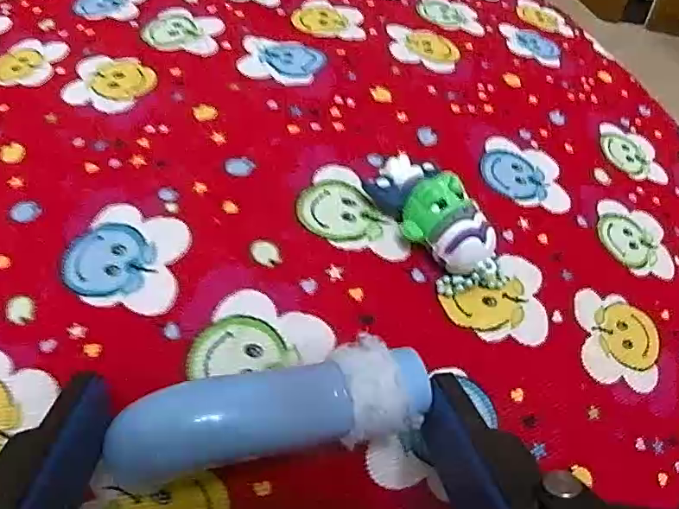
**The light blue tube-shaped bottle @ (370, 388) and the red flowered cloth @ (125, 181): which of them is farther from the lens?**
The red flowered cloth

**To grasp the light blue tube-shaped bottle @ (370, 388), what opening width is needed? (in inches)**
Roughly 0.7 in

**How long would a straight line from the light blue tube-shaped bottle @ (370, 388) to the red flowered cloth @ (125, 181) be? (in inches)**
Roughly 4.2 in

